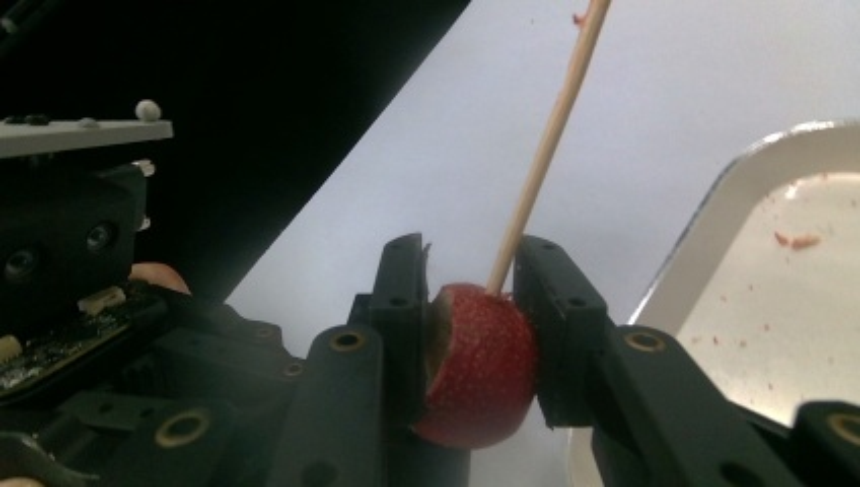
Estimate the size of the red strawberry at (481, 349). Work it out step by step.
Real span ≈ 2.9 cm
Endpoints: (469, 447), (489, 296)
Apparent span = √((489 - 469)² + (447 - 296)²) = 152 px
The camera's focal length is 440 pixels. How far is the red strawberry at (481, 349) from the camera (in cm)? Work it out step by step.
Depth = focal length × real span / apparent span = 440 × 2.9 / 152 = 8.4 cm
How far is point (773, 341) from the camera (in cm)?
13.1
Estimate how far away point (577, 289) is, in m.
0.08
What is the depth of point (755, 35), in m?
0.20
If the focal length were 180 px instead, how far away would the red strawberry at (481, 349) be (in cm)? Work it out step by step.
Depth = focal length × real span / apparent span = 180 × 2.9 / 152 = 3.4 cm
